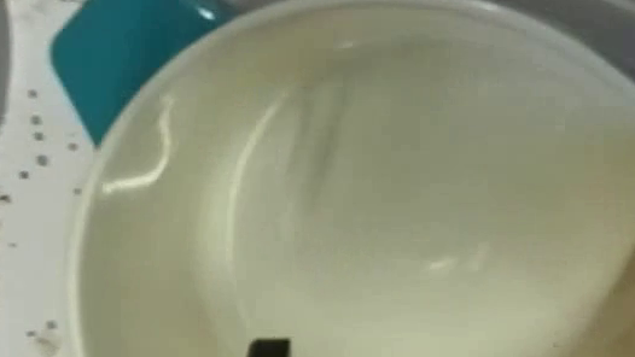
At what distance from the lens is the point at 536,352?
0.599 feet

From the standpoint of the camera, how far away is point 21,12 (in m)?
0.24

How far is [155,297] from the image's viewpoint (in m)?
0.18

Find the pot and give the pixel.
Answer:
(383, 210)

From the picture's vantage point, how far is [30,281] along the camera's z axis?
25.1 cm

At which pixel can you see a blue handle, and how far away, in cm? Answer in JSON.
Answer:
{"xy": [138, 44], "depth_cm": 21.4}

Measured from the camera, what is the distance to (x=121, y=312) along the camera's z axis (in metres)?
0.18

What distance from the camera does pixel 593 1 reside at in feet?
0.68

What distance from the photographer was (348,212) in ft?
0.62

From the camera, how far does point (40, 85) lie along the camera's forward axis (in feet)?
0.81
